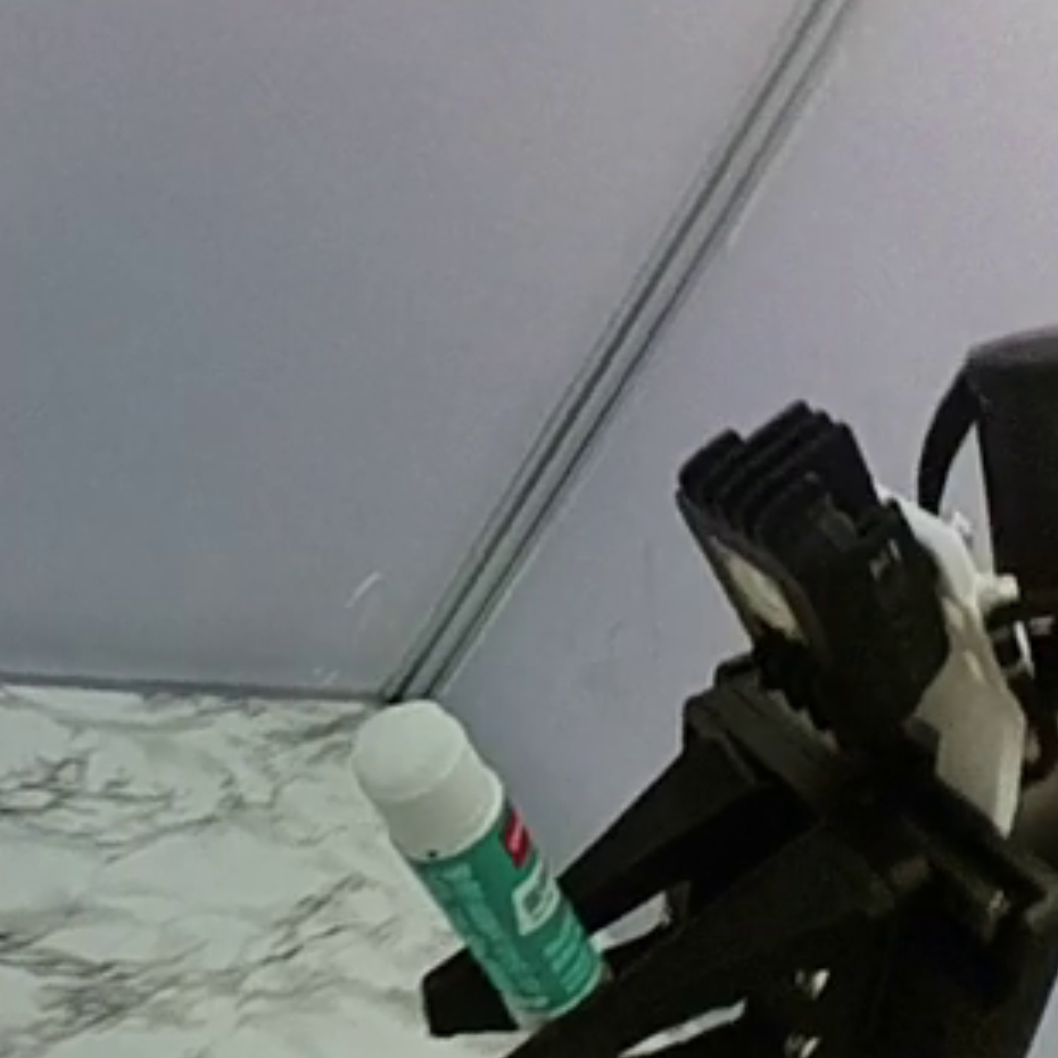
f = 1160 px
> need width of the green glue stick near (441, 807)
approx. 0.018m
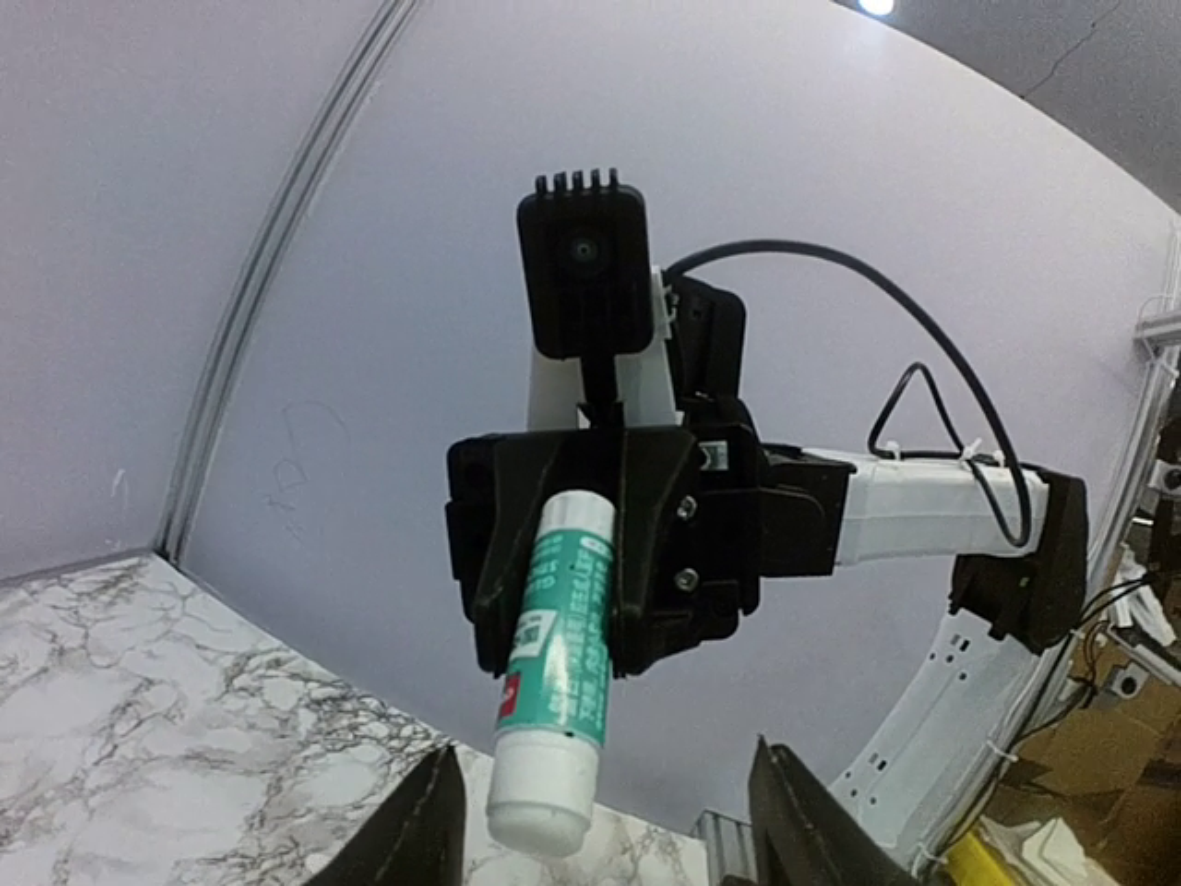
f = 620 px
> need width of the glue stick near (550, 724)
approx. 0.018m
